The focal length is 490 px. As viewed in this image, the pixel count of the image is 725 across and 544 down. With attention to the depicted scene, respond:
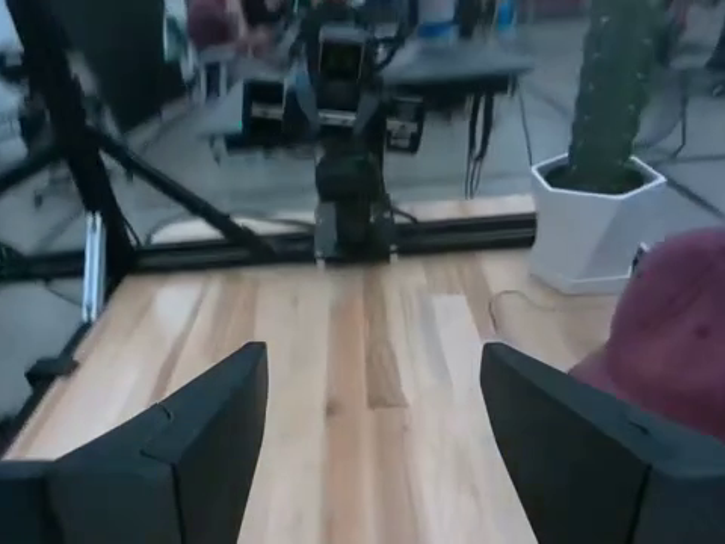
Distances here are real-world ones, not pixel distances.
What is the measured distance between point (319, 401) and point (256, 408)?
42.4 cm

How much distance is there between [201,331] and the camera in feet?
2.000

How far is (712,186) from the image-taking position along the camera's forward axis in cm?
268.1

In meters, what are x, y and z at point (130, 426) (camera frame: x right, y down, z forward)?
(-0.032, 0.021, 0.065)

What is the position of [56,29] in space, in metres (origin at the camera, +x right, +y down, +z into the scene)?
(-0.362, -0.287, 0.553)

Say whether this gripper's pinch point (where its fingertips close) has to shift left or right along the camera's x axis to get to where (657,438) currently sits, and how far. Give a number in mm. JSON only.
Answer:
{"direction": "right", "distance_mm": 36}

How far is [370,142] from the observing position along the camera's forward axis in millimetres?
511

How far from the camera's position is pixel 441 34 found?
54.79 inches

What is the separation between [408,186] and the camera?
2.894 metres

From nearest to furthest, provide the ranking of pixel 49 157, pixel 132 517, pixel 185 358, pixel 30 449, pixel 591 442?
pixel 132 517 → pixel 591 442 → pixel 30 449 → pixel 185 358 → pixel 49 157

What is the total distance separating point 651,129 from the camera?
3.009 m

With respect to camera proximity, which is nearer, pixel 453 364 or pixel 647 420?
pixel 647 420

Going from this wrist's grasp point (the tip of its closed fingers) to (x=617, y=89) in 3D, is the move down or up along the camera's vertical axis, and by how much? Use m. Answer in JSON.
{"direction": "up", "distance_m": 0.208}

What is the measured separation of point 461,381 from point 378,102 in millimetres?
295

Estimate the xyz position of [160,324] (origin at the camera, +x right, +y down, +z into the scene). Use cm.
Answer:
(-26.5, 6.8, 62.6)

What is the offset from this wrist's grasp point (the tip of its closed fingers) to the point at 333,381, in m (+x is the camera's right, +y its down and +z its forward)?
(-0.035, 0.098, 0.415)

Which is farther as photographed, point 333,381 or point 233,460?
point 333,381

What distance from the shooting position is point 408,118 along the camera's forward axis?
0.504m

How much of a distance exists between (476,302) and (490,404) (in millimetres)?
538

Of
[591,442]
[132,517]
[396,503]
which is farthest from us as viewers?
[396,503]

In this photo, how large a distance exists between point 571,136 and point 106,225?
627 millimetres

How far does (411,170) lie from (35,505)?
314.0 cm

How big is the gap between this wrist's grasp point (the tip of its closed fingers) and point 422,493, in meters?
0.347

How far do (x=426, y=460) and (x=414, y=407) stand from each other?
61 millimetres

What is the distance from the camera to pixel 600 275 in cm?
61.3

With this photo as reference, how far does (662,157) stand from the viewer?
3039mm

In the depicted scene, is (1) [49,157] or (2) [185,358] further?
(1) [49,157]
